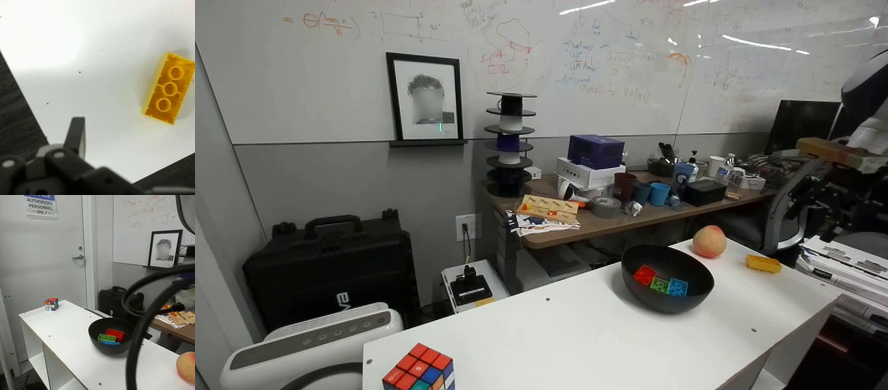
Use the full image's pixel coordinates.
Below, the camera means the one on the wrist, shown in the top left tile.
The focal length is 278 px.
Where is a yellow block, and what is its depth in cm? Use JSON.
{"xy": [170, 88], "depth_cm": 27.7}
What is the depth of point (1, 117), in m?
1.031
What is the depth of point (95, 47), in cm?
28.4
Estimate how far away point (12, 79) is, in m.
1.026
